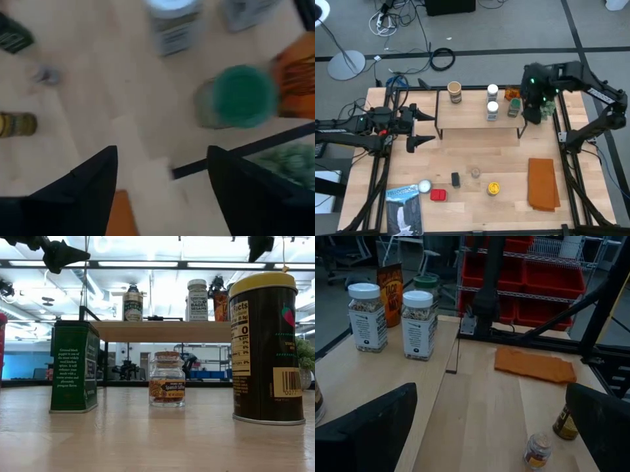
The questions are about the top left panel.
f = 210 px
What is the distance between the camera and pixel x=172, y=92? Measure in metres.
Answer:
About 0.275m.
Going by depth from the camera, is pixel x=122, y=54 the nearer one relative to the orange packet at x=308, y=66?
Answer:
No.
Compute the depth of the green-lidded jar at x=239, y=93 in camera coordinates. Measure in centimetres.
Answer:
About 16.9cm.
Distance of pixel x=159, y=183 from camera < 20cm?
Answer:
No.
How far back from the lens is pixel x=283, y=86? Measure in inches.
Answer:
About 9.1in.
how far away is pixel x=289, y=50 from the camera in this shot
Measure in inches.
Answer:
About 8.6in.
